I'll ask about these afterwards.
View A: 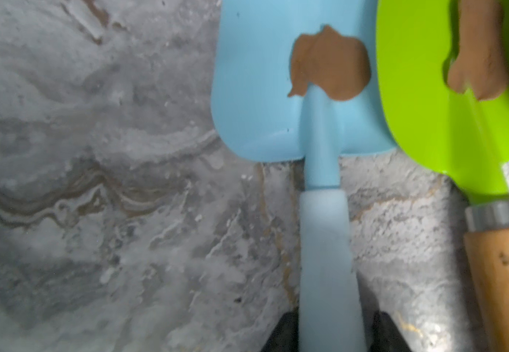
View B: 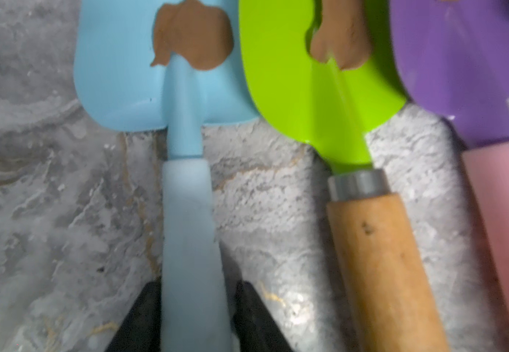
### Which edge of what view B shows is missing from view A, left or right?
right

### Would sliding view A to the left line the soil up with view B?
yes

